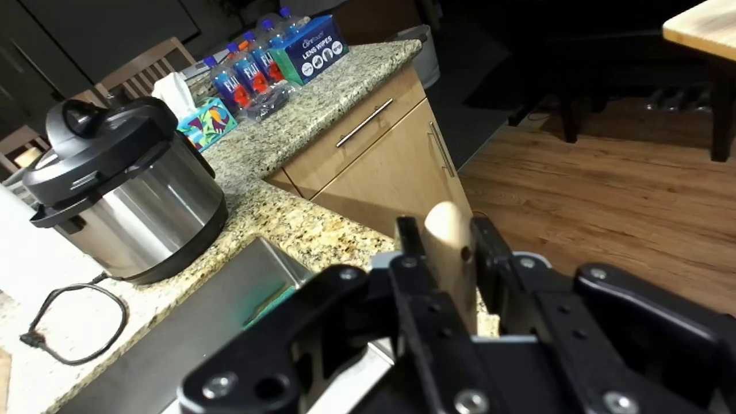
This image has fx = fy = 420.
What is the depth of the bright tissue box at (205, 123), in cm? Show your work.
Real span ≈ 8.7 cm
Endpoints: (197, 112), (218, 139)
Span in the image = √((218 − 197)² + (139 − 112)²) = 34 px
Depth = focal length × real span / span in the image = 420 × 8.7 / 34 = 107.5 cm
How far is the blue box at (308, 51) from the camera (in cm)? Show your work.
Real span ≈ 19.9 cm
Endpoints: (281, 71), (338, 31)
Span in the image = √((338 − 281)² + (71 − 31)²) = 70 px
Depth = focal length × real span / span in the image = 420 × 19.9 / 70 = 119.4 cm
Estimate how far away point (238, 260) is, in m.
0.714
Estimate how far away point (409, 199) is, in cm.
124.0
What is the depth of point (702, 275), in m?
1.181
